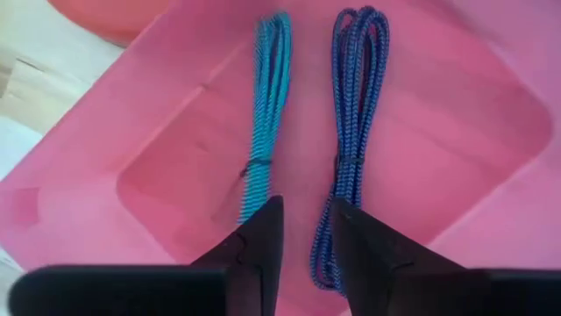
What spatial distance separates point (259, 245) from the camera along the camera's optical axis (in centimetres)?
6.7

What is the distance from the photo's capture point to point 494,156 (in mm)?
168

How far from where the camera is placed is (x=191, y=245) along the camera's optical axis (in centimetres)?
18.9

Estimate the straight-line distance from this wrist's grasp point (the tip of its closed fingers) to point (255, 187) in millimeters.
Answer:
67

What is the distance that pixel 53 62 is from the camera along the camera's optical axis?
18.9 centimetres

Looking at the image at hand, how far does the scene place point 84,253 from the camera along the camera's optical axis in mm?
189

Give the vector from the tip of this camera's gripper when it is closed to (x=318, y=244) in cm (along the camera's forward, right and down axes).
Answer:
(6.6, 1.2, 3.3)

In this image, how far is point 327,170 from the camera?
0.178 metres

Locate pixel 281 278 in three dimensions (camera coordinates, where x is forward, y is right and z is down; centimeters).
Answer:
(18.5, 0.0, 7.7)

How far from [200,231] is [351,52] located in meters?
0.145

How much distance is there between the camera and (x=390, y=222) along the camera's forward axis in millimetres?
177

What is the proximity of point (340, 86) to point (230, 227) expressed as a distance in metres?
0.112

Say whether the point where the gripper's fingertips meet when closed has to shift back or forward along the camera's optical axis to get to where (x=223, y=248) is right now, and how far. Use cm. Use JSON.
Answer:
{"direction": "back", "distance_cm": 4.3}

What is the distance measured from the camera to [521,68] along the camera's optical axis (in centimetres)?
16.0

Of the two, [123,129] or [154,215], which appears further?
[154,215]

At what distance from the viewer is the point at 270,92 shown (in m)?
0.167

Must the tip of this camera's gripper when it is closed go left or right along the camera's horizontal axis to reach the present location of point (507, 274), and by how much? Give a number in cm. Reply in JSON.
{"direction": "right", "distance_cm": 1.8}

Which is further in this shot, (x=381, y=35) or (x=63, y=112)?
(x=63, y=112)

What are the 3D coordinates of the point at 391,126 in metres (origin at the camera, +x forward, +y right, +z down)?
(0.172, 0.066, -0.020)

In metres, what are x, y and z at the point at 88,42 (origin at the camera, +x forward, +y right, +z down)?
(0.185, -0.127, -0.077)

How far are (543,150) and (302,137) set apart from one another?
13.9 centimetres

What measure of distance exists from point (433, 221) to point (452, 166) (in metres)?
0.036

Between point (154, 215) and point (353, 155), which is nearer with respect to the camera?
point (353, 155)

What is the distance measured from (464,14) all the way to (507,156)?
86mm
